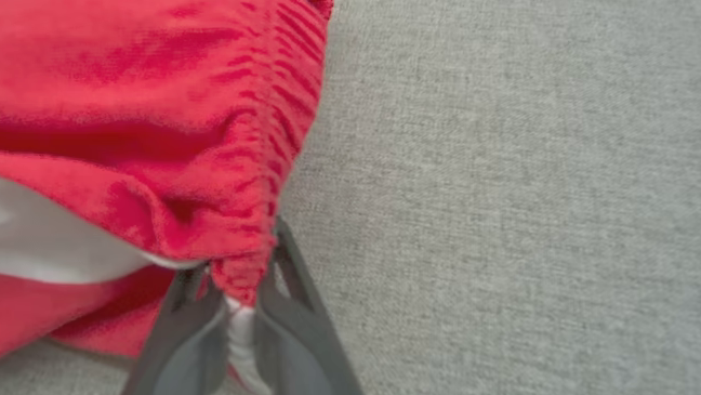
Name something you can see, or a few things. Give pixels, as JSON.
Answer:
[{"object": "garment", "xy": [49, 51]}]

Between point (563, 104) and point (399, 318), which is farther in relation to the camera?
point (563, 104)

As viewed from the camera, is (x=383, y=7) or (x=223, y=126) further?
(x=383, y=7)

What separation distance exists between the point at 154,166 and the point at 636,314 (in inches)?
4.47

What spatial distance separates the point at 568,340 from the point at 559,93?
0.083 meters

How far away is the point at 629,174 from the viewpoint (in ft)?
0.539

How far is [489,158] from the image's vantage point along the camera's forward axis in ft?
0.541

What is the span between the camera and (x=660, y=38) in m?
0.206

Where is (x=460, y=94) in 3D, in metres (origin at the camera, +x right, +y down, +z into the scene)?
(0.033, -0.033, 0.181)

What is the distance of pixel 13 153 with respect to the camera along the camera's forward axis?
90 millimetres

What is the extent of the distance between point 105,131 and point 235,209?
0.028 m

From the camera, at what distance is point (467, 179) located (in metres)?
0.160

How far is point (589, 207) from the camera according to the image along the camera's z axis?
15.7cm

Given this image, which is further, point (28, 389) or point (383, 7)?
point (383, 7)

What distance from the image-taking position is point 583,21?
211 mm

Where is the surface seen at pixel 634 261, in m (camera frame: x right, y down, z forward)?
(0.067, 0.015, 0.147)

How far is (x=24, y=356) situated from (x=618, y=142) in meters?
0.173

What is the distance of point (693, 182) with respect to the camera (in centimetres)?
16.4
